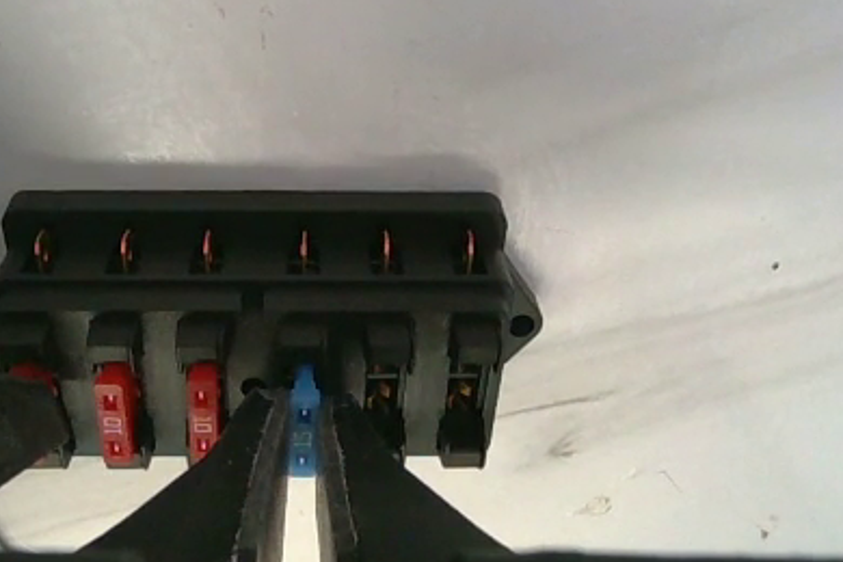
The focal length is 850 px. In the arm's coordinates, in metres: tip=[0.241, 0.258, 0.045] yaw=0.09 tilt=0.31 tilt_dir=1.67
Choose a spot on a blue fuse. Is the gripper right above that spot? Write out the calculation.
Blue fuse: at (303, 385)
Where the gripper would land: (285, 411)
Error right in the picture ≈ 0.003 m
Error up in the picture ≈ 0.004 m
Picture right, in the arm's axes = (cos(yaw), sin(yaw)) = (cos(0.09), sin(0.09)) = (0.996, 0.090)
Picture up, in the arm's axes = (-sin(yaw), cos(yaw)) = (-0.090, 0.996)
Move = error right × picture right + error up × picture up = 0.003 × (0.996, 0.090) + 0.004 × (-0.090, 0.996) = (0.003, 0.004) m
New position = tip + move = (0.241, 0.258) + (0.003, 0.004) = (0.244, 0.262) m
Distance to move = √(0.003² + 0.004²) = 0.005 m
Lined up (within 0.02 m)? 0.005 < 0.02, so yes
